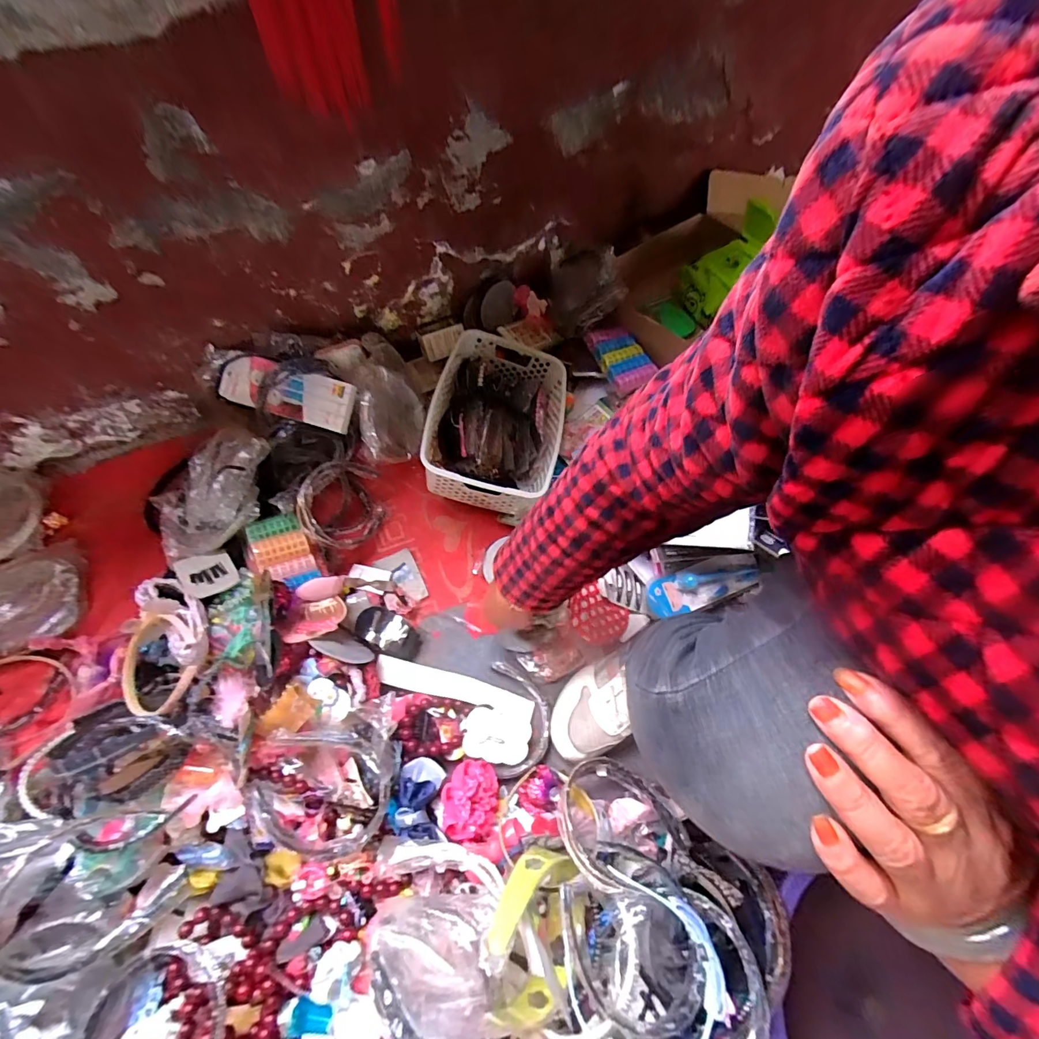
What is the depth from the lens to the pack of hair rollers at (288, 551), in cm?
63.9
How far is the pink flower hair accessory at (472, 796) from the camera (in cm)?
54.2
